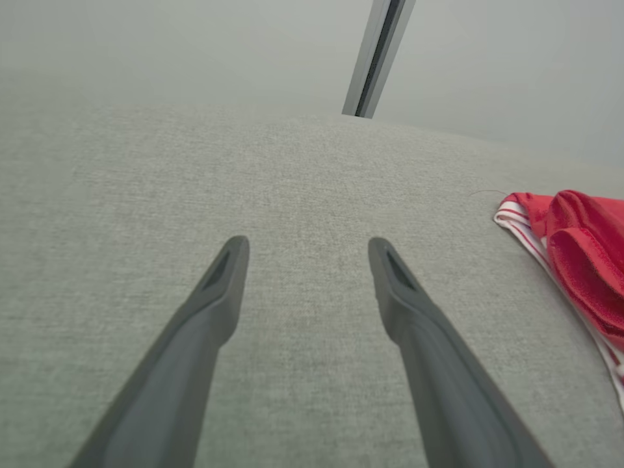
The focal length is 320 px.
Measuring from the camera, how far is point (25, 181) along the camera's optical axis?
0.17m

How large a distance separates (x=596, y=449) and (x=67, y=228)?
25.1cm

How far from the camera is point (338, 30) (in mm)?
535

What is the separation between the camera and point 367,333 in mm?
139

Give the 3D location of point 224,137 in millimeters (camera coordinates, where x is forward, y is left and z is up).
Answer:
(242, 67, 74)

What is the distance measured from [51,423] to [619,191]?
0.48 meters

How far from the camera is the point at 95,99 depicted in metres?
0.26

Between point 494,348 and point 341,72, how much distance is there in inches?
22.44

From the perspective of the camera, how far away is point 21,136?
19.7 centimetres

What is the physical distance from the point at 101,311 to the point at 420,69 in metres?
0.66

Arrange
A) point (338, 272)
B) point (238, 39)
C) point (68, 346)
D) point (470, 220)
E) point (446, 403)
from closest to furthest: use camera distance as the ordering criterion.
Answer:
point (446, 403) < point (68, 346) < point (338, 272) < point (470, 220) < point (238, 39)

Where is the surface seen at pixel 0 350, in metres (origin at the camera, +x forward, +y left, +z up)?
(0.107, 0.107, -0.040)

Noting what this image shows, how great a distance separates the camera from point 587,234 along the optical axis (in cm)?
17.9

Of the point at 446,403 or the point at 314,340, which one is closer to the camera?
the point at 446,403

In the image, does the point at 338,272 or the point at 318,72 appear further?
the point at 318,72

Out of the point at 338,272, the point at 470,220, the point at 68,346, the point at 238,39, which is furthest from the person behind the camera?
the point at 238,39

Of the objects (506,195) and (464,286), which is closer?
(464,286)

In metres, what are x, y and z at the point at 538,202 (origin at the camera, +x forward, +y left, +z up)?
(0.220, -0.163, 0.023)

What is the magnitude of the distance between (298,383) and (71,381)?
77mm

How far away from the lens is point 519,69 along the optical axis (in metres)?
0.62

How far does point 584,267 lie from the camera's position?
0.17m

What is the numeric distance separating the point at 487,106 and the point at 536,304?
25.43 inches

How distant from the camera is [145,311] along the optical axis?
12.7 centimetres
